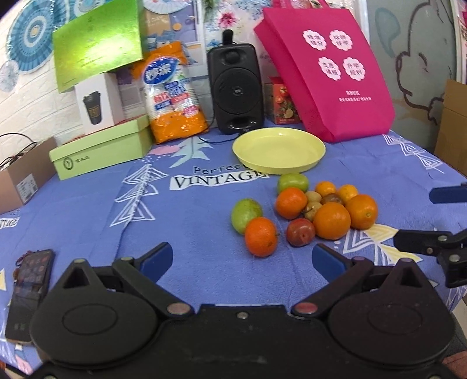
### If a background remover erased everything farther away than the nearer of the tangerine near (261, 233) and the black speaker near (232, 65), would the tangerine near (261, 233) survive?
Yes.

### If a lamp at the camera lit two equally pale objects, which would get more light, the black speaker near (232, 65) or the tangerine near (261, 233)?
The tangerine.

